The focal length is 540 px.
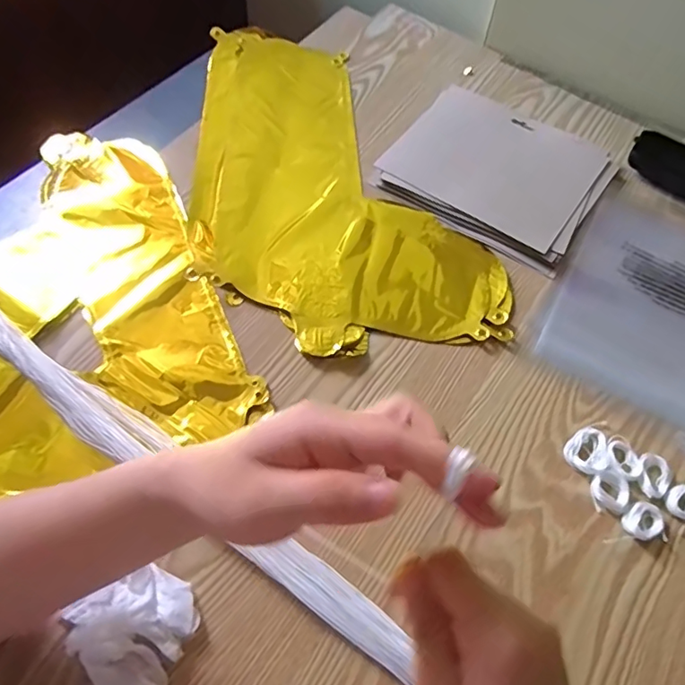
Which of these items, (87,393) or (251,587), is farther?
(87,393)

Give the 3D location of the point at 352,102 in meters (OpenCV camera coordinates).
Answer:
(0.012, -0.279, 0.630)

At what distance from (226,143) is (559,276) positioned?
1.178 ft

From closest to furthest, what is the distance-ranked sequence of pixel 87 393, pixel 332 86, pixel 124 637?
pixel 124 637, pixel 87 393, pixel 332 86

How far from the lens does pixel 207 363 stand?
0.436 meters

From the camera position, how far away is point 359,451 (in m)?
0.205

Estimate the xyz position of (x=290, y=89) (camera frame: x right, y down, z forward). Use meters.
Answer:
(-0.061, -0.294, 0.627)

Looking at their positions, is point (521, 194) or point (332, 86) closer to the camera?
point (521, 194)

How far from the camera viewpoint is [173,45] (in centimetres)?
98.6

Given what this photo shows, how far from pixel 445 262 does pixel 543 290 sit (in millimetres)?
94

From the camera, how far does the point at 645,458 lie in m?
0.411

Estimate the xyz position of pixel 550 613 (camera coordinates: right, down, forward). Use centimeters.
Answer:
(13.9, 18.1, 36.2)

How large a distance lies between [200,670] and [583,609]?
0.253 meters

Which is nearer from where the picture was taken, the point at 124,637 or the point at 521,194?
the point at 124,637

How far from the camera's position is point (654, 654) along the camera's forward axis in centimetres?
35.2

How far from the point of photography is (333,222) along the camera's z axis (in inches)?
20.92

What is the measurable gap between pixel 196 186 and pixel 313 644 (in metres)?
0.413

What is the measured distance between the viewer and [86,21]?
813 mm

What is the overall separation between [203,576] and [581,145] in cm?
56.1

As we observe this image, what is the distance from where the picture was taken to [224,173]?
0.544 metres

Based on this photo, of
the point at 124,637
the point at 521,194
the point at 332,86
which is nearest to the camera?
the point at 124,637

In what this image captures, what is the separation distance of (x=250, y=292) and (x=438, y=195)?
225mm

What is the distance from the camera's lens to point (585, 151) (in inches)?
23.08
